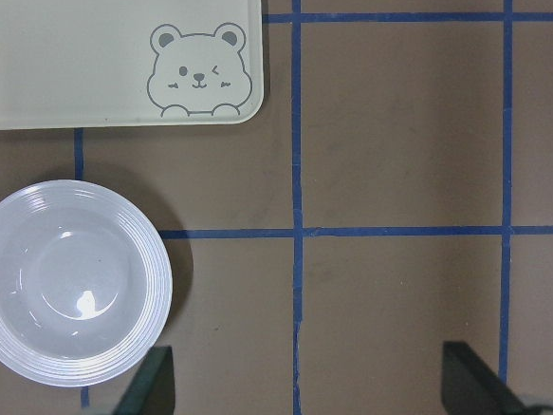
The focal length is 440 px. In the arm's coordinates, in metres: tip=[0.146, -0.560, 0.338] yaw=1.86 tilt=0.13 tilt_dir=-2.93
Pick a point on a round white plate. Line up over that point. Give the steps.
Round white plate: at (68, 270)
Spot straight below the gripper: (281, 250)
Offset right in the image ~ -0.238 m
Offset up in the image ~ -0.015 m
Image right, in the arm's axes = (cos(yaw), sin(yaw)) = (cos(1.86), sin(1.86)) = (-0.285, 0.958)
Image up, in the arm's axes = (-sin(yaw), cos(yaw)) = (-0.958, -0.285)
Move = offset right * image right + offset up * image up = -0.238 * (-0.285, 0.958) + (-0.015) * (-0.958, -0.285) = (0.082, -0.224) m
New position = tip + move = (0.146, -0.560) + (0.082, -0.224) = (0.228, -0.784) m
Length of the move = sqrt(0.082**2 + (-0.224)**2) = 0.239 m
Lined up before the move (within 0.02 m)? 0.239 >= 0.02, so no
